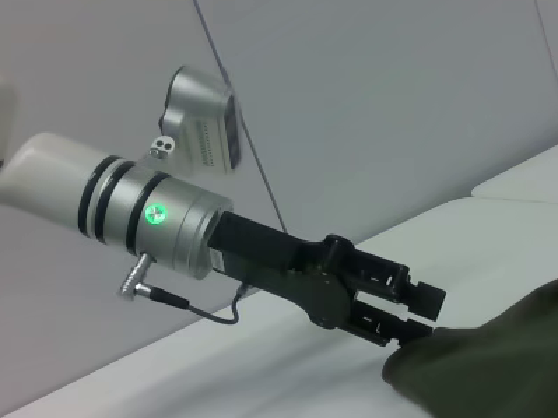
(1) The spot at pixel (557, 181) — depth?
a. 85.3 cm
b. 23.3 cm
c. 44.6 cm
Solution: a
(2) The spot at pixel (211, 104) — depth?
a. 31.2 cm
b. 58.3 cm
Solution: b
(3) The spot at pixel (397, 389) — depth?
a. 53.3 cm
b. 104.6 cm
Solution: a
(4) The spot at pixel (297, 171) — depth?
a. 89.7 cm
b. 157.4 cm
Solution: a
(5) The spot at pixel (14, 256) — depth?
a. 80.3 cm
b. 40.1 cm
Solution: a
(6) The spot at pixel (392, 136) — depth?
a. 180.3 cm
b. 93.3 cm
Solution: b
